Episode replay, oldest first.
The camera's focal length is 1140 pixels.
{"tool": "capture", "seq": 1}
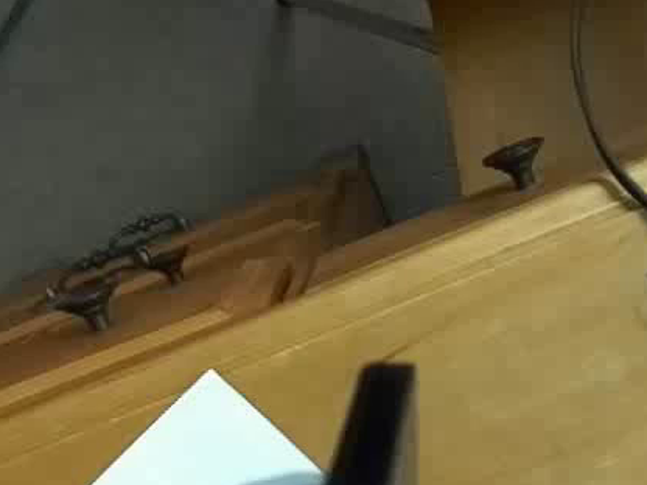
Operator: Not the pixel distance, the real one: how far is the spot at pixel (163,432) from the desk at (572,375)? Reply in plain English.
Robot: Measured in 3D, the distance from the spot at pixel (163,432) to the desk at (572,375) is 16.5 centimeters.
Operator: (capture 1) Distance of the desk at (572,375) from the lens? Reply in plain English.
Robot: The image puts the desk at (572,375) at a depth of 45.5 centimeters.
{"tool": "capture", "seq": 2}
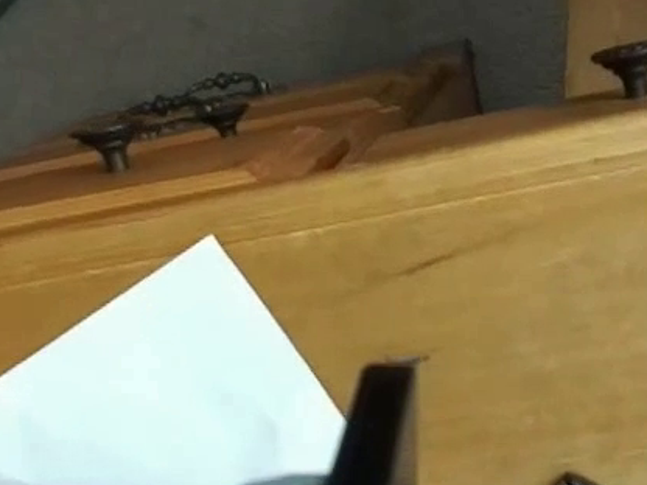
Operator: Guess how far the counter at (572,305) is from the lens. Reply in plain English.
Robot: From the lens, the counter at (572,305) is about 36.5 centimeters away.
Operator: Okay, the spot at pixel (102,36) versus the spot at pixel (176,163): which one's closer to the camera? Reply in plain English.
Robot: Comparing the spot at pixel (102,36) and the spot at pixel (176,163), the smaller distance from the camera belongs to the spot at pixel (176,163).
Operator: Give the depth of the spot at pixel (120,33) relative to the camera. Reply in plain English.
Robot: The camera is separated from the spot at pixel (120,33) by 113.6 centimeters.
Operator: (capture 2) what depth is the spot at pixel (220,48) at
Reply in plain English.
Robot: The estimated depth of the spot at pixel (220,48) from the camera is 111.9 centimeters.
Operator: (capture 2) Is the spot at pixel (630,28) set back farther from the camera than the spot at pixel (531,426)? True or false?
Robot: true
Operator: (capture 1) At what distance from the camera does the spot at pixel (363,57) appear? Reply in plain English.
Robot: Measured from the camera, the spot at pixel (363,57) is 115.9 centimeters away.
